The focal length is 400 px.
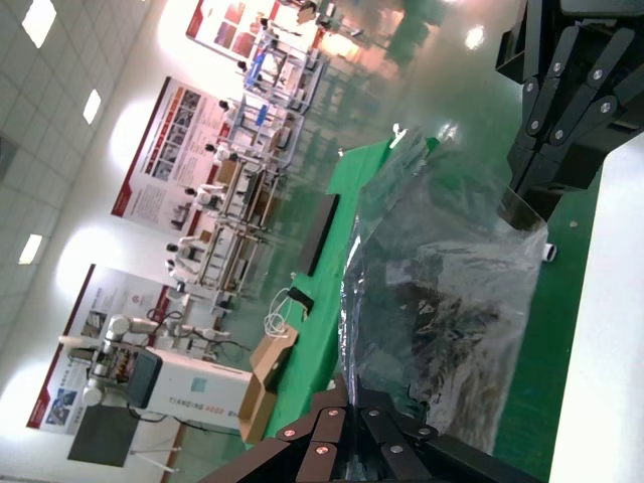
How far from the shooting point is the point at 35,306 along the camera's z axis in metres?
8.287

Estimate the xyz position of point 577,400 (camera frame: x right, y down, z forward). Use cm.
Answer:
(29.5, 18.5, 44.8)

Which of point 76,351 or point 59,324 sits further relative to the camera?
point 59,324

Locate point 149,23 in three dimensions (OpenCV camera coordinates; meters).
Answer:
(-3.884, -4.914, 8.880)

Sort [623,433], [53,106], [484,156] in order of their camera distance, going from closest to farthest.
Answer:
[623,433] → [484,156] → [53,106]

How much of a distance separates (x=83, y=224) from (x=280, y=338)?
8721 mm

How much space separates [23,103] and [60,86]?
3.168 feet

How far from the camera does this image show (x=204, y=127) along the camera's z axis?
910.1cm

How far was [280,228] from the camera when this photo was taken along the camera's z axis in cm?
687.3

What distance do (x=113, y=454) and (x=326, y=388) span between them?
8.510 meters

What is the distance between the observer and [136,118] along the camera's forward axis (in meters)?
8.830

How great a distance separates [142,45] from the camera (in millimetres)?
8854

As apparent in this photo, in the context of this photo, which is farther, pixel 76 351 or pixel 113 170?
pixel 113 170

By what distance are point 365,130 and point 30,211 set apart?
6.689 m

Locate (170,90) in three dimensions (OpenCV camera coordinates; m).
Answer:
(-3.387, -3.387, 8.876)

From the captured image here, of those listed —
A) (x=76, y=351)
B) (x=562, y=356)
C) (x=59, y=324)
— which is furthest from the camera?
(x=59, y=324)

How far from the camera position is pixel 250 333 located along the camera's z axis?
20.446ft

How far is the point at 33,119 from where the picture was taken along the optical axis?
6357 mm

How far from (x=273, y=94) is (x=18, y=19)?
13.396 feet

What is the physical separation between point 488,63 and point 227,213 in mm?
6129

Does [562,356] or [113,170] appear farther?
[113,170]

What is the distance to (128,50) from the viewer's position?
8.827 metres

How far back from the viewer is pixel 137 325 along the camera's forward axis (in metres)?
2.416
